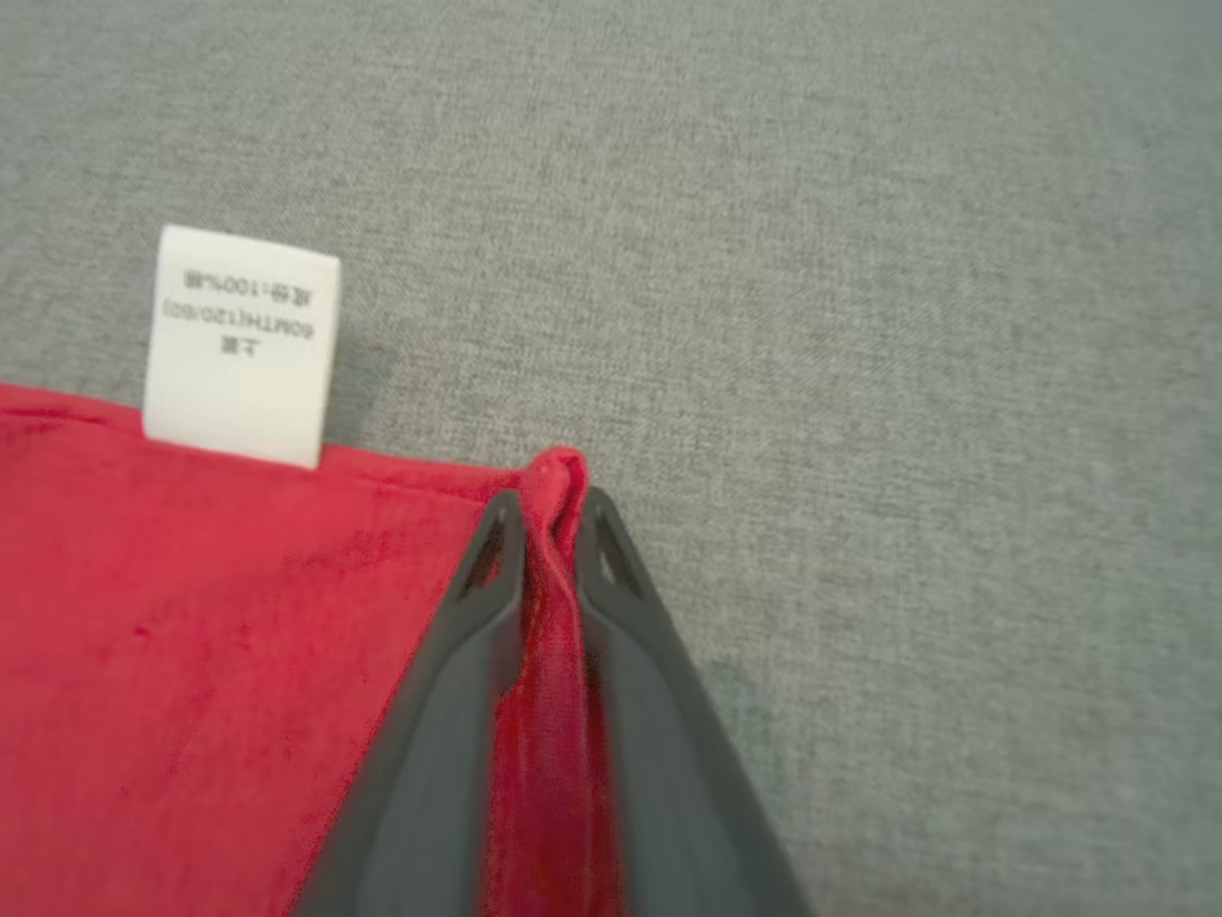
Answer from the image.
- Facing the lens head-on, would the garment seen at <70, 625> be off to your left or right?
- Right
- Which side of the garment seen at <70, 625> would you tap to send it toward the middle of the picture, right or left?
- Left
